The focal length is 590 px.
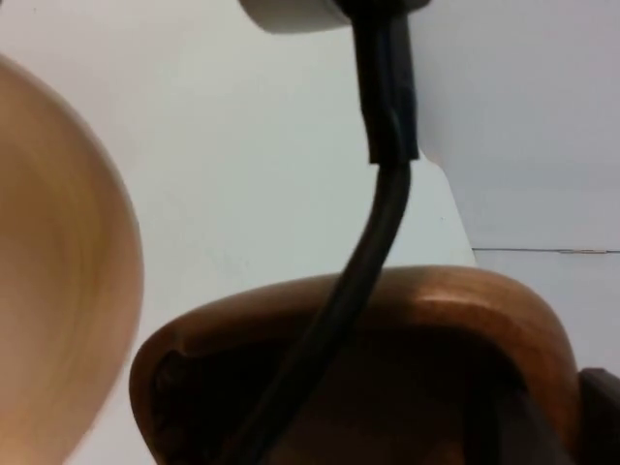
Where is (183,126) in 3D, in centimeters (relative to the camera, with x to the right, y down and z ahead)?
(-7.7, -7.6, 36.4)

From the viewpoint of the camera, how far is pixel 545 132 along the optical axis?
53.9cm

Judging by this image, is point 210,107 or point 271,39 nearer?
point 210,107

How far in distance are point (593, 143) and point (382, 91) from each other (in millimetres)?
492

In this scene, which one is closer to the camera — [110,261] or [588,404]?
[588,404]

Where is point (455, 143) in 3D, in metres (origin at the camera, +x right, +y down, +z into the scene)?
(0.148, -0.107, 0.598)

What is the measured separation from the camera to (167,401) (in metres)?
0.135

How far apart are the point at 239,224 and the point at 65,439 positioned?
0.549 feet

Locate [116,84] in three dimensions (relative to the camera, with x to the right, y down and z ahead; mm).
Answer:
(-106, -91, 328)

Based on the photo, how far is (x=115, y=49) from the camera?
12.90 inches

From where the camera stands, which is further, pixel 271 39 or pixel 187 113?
pixel 271 39

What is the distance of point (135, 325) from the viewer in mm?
339

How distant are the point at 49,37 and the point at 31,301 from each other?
133 millimetres

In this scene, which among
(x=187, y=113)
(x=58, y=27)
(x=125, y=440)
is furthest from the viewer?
(x=187, y=113)

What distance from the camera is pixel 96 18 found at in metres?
0.319

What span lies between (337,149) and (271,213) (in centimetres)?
9.6

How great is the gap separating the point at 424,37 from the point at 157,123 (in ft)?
0.961

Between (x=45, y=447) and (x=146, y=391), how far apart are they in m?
0.201

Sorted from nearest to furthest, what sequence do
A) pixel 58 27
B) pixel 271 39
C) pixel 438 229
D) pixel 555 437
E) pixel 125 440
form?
pixel 555 437 → pixel 58 27 → pixel 125 440 → pixel 271 39 → pixel 438 229

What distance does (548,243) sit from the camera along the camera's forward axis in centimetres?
62.5

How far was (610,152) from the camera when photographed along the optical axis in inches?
20.51

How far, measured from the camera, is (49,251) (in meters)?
0.300

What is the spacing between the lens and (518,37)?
0.492 metres
